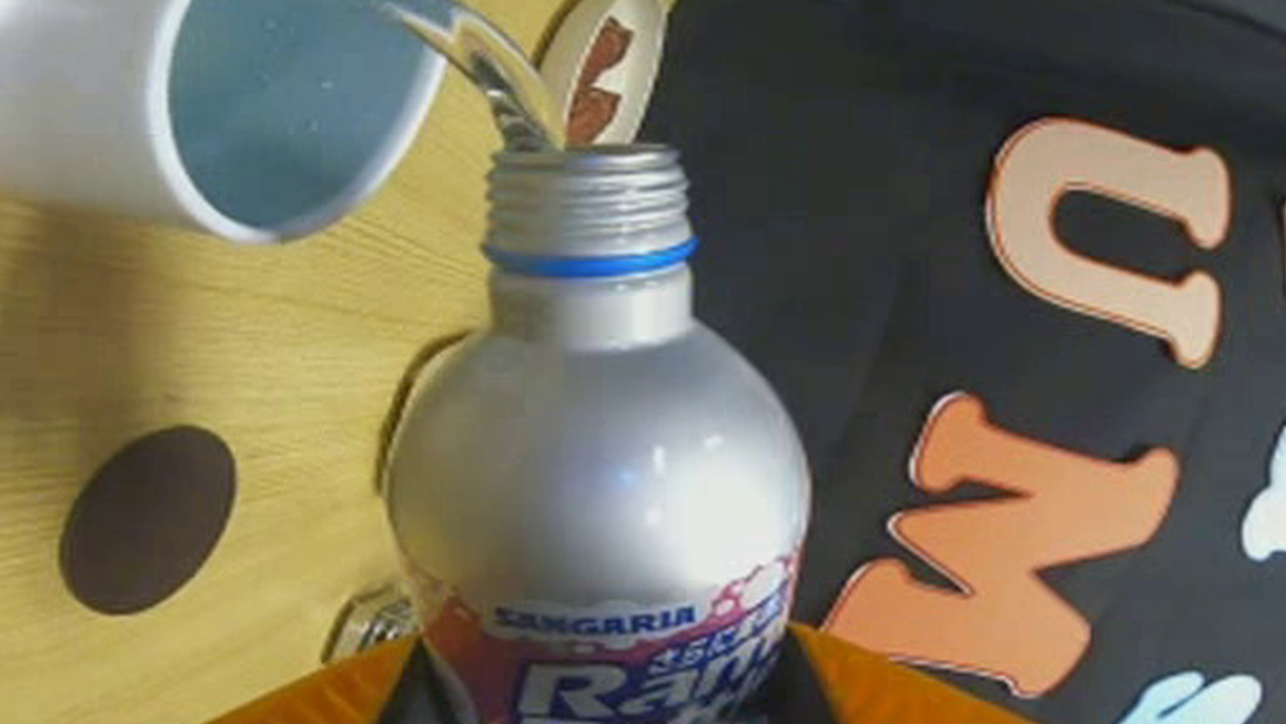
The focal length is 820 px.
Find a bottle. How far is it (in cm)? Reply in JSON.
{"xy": [593, 459], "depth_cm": 10.2}
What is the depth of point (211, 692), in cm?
37.7
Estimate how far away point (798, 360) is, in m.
0.793
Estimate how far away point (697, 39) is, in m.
0.835
